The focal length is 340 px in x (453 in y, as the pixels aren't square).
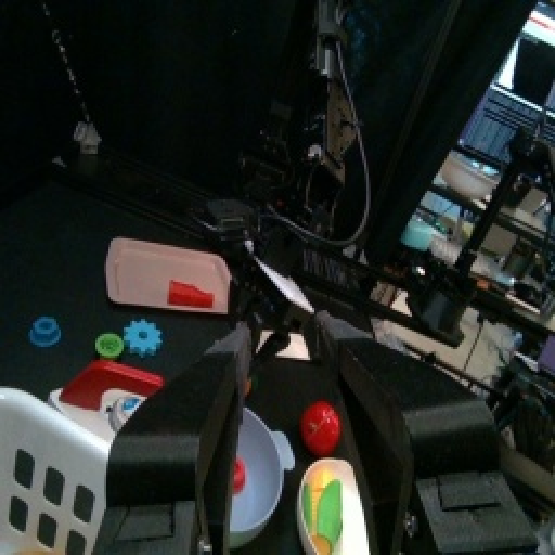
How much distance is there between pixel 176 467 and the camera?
70 mm

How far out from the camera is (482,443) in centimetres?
7.1

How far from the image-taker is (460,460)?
7.1 cm

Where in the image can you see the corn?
(324, 506)

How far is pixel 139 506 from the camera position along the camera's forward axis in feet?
0.230

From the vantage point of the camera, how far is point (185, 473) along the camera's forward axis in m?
0.070

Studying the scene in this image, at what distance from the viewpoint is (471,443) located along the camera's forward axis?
0.071 meters
